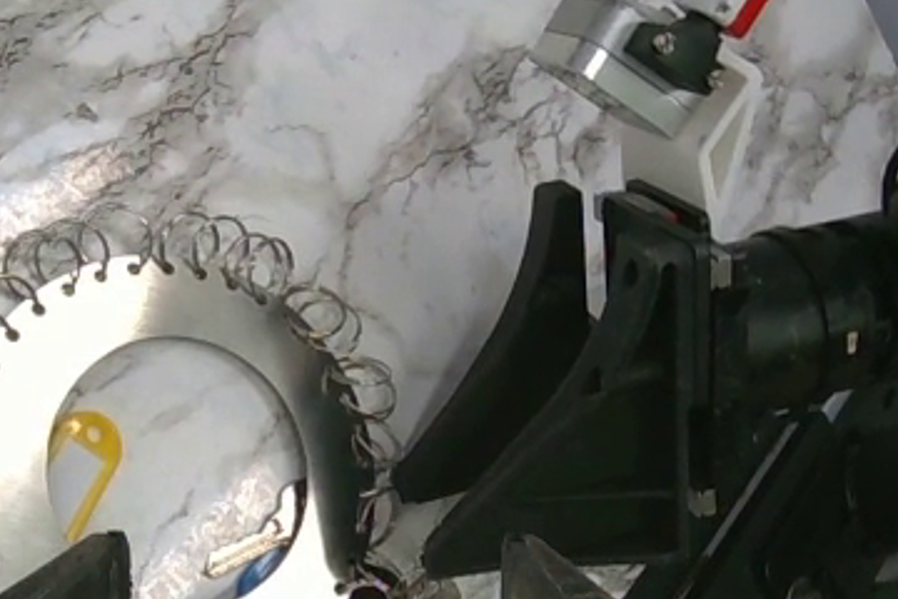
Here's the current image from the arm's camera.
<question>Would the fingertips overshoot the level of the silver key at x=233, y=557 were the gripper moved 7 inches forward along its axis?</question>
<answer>yes</answer>
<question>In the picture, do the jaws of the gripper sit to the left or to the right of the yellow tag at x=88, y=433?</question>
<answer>right</answer>
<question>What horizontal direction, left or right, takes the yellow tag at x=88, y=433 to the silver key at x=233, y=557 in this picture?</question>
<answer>right</answer>
